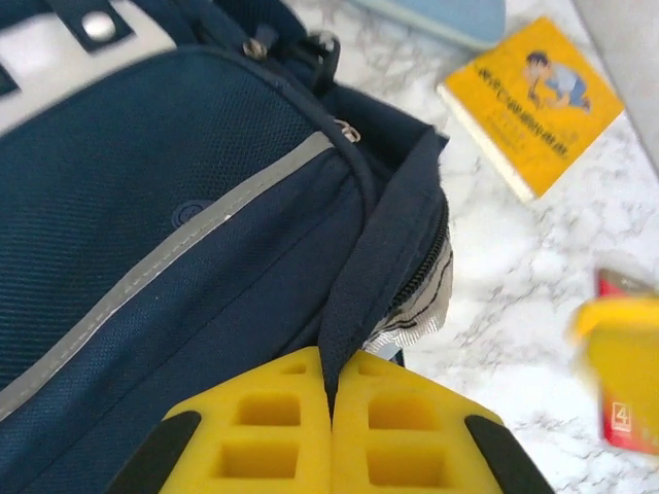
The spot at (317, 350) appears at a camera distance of 90 millimetres.
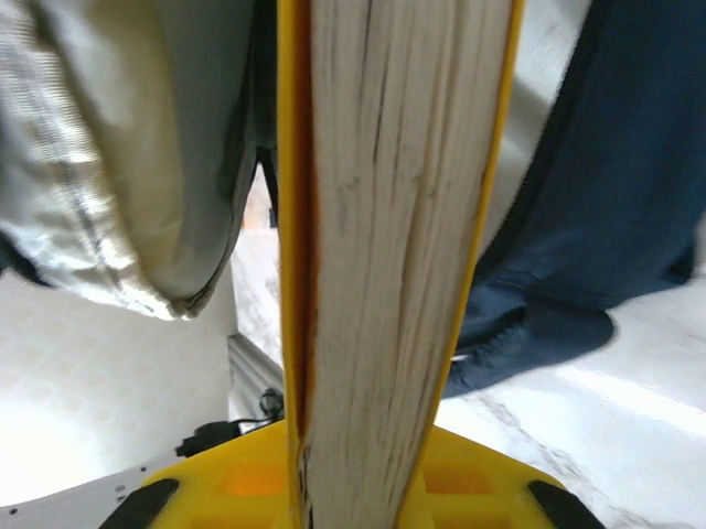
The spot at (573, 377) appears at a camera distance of 220 millimetres.
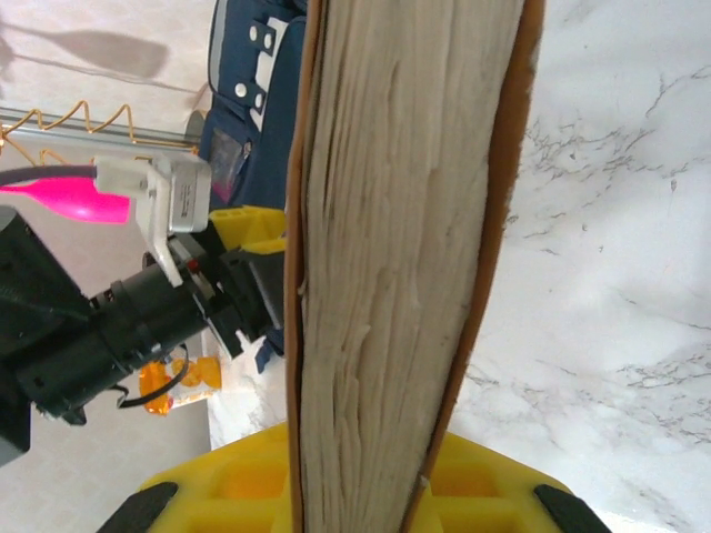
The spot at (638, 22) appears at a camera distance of 217 millimetres.
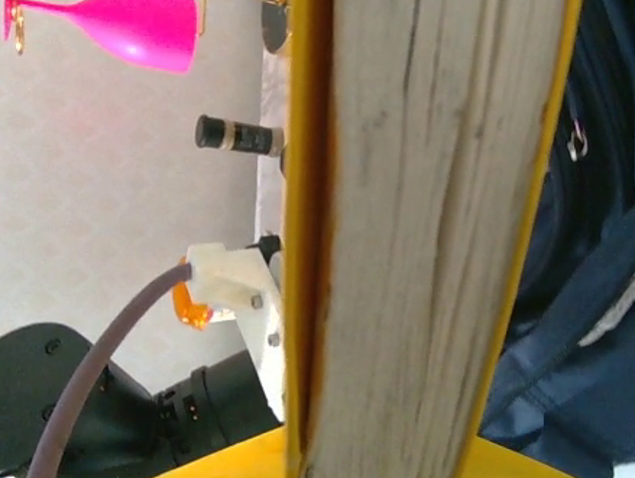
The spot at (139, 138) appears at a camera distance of 827 millimetres.
